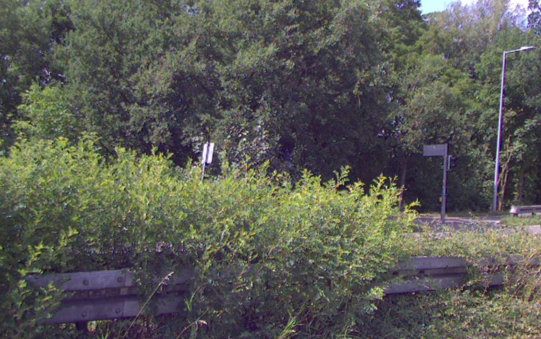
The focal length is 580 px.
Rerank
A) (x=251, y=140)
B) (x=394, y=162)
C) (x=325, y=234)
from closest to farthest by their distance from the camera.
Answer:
(x=325, y=234)
(x=251, y=140)
(x=394, y=162)

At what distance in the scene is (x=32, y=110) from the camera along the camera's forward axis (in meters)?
26.6

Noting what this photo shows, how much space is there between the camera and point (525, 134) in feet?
113

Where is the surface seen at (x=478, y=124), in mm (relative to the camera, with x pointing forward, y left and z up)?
(40347, -13911, 2838)

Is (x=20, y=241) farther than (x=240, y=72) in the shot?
No

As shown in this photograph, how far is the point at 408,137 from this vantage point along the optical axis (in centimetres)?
2925

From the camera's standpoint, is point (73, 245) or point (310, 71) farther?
point (310, 71)

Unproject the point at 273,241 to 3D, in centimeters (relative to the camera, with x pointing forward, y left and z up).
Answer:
(391, -1, -47)

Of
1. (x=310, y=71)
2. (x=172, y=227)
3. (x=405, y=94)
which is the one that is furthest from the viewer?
(x=405, y=94)

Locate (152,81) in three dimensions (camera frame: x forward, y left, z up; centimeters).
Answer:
(2065, 423, 303)

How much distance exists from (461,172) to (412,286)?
29.1 meters

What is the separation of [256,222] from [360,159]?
27.6 m

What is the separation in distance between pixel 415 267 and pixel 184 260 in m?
2.45

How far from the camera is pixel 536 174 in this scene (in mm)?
45359

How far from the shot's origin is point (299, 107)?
21.5 m

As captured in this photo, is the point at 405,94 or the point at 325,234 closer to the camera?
the point at 325,234

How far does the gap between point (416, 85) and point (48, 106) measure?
18.3 m

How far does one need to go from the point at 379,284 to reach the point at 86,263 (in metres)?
2.46

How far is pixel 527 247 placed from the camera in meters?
5.93

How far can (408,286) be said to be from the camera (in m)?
5.13

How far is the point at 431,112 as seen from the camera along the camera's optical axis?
99.0 ft

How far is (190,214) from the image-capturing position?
13.9ft

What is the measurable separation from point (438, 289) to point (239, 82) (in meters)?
15.7
